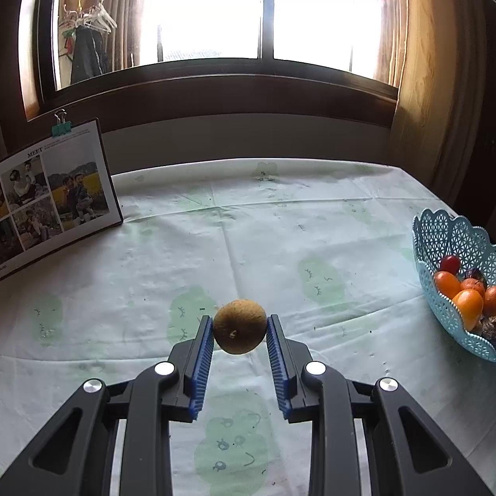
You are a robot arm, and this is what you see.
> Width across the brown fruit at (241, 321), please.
~25 mm
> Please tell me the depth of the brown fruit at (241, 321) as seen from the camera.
~110 mm
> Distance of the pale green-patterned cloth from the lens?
~263 mm
